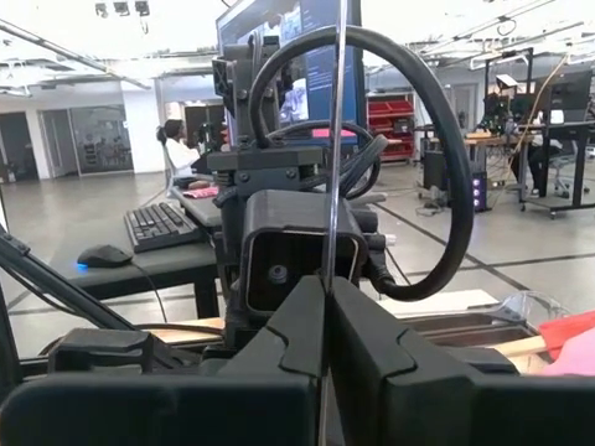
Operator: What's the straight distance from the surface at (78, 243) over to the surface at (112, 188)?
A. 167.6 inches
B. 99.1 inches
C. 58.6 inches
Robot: A. 167.6 inches
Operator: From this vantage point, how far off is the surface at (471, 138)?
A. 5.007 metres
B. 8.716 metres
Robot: A. 5.007 metres
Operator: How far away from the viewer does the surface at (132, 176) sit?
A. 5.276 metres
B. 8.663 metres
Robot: A. 5.276 metres
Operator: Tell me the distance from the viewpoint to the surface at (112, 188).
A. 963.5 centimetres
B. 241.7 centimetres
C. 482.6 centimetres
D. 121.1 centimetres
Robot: C. 482.6 centimetres
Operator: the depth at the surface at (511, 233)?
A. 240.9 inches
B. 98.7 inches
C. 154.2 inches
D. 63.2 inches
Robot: C. 154.2 inches
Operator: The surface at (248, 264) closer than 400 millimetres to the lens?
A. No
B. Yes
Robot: B. Yes
